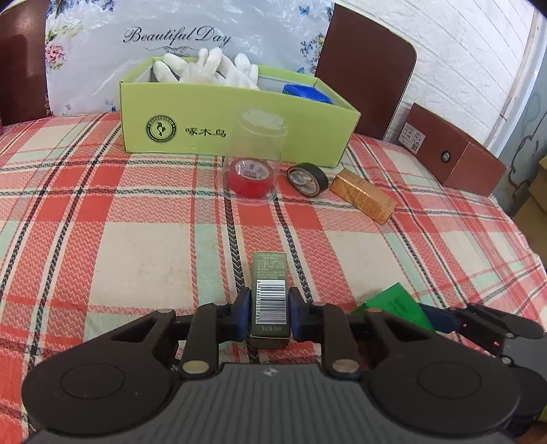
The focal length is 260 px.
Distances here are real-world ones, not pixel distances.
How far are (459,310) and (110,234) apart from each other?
0.968 feet

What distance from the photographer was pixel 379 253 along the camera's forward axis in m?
0.25

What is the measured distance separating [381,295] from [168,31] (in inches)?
17.27

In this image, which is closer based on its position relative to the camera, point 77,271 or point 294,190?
point 77,271

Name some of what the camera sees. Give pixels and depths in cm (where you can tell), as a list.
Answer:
- black tape roll [306, 178]: 26.8 cm
- gold carton [364, 196]: 28.0 cm
- upturned clear cup [255, 150]
- brown box [455, 154]: 37.7 cm
- light green cardboard box [208, 108]: 23.8 cm
- small olive-green box [270, 294]: 14.0 cm

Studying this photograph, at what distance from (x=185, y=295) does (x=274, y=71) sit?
36.0cm

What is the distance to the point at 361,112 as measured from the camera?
1.480ft

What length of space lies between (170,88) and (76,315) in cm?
21.8

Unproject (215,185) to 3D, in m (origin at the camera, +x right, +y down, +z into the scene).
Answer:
(-0.055, -0.046, 0.250)

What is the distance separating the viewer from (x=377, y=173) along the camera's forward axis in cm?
36.3

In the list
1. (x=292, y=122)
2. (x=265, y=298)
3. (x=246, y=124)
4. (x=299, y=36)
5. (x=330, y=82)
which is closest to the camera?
(x=265, y=298)

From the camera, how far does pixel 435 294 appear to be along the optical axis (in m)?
0.22

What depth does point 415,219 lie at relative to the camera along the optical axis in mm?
314

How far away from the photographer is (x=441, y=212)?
0.35 m

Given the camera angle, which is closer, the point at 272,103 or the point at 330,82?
the point at 272,103

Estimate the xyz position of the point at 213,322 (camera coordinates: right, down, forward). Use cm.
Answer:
(-2.0, 3.3, 8.5)

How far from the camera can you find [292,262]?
207mm

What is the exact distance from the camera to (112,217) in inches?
7.52
